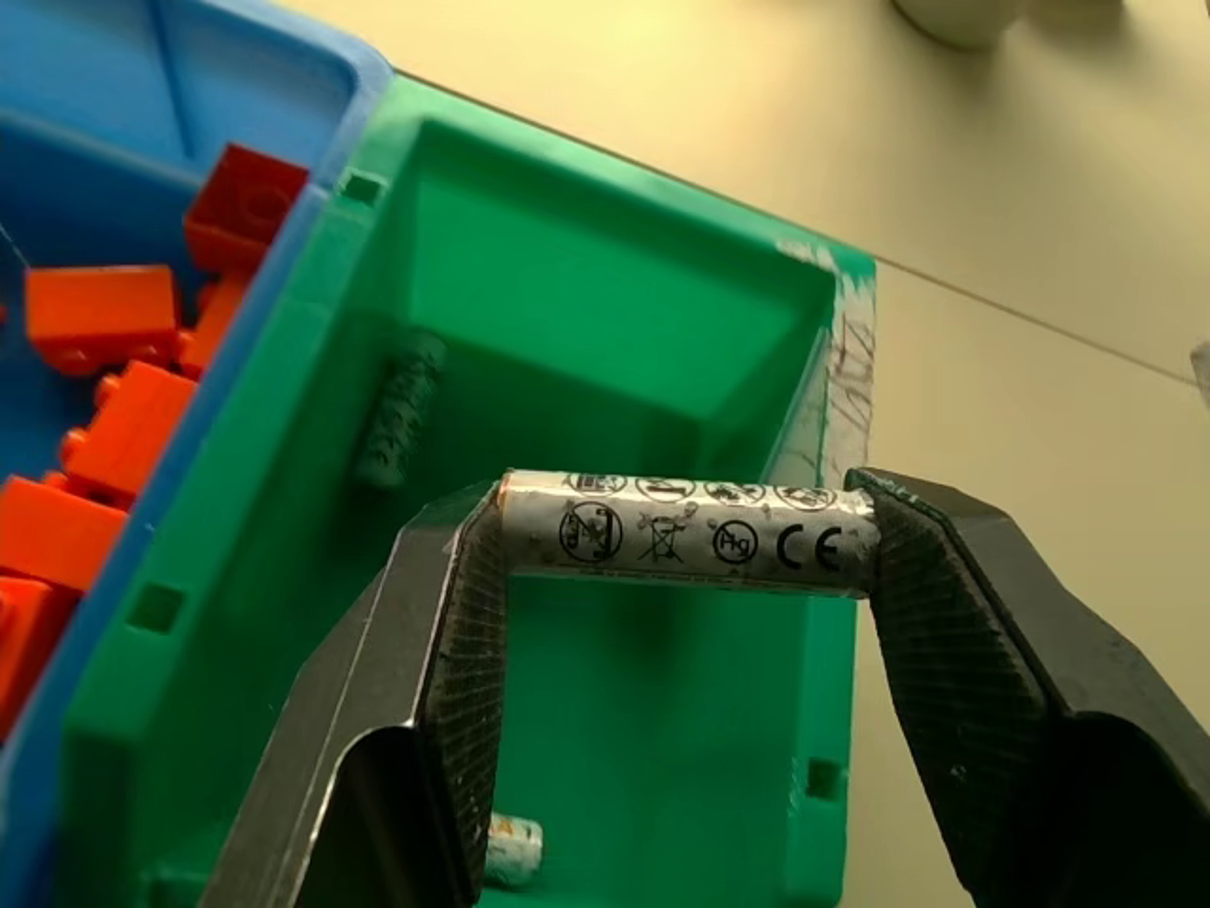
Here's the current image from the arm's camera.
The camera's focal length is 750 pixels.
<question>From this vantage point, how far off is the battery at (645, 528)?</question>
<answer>0.092 meters</answer>
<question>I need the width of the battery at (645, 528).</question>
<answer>0.012 meters</answer>
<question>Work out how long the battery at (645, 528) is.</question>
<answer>0.045 meters</answer>
